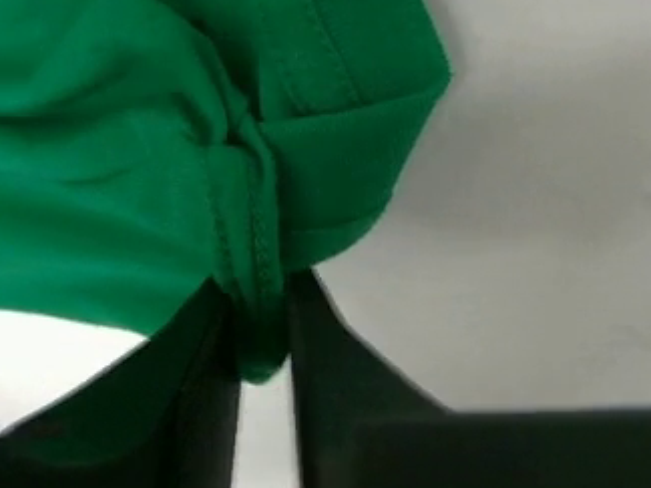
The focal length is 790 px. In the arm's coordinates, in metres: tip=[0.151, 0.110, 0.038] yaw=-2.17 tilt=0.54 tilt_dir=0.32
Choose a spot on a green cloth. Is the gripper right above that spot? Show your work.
Green cloth: at (35, 15)
Spot straight below the gripper: (264, 274)
Offset right in the image ≈ -0.057 m
Offset up in the image ≈ 0.039 m
Image right, in the arm's axes = (cos(yaw), sin(yaw)) = (cos(-2.17), sin(-2.17)) = (-0.564, -0.826)
Image up, in the arm's axes = (-sin(yaw), cos(yaw)) = (0.826, -0.564)
Move = offset right × image right + offset up × image up = -0.057 × (-0.564, -0.826) + 0.039 × (0.826, -0.564) = (0.064, 0.025) m
Target = tip + move = (0.151, 0.110) + (0.064, 0.025) = (0.215, 0.135) m
Length of the move = √(0.064² + 0.025²) = 0.069 m
Lined up (within 0.02 m)? 0.069 ≥ 0.02, so no
